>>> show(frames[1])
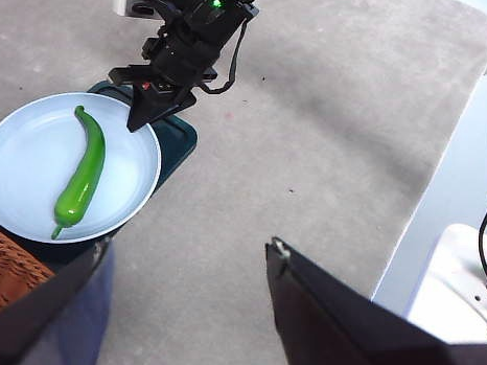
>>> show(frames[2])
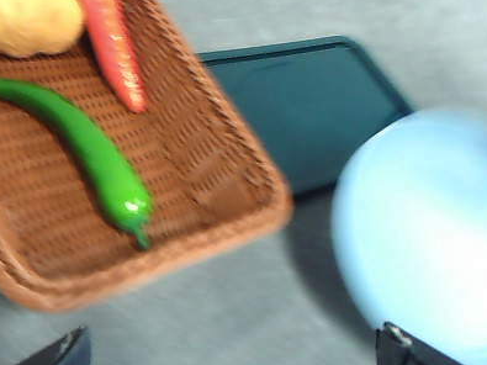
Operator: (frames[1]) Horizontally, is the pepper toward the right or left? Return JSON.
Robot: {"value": "left"}
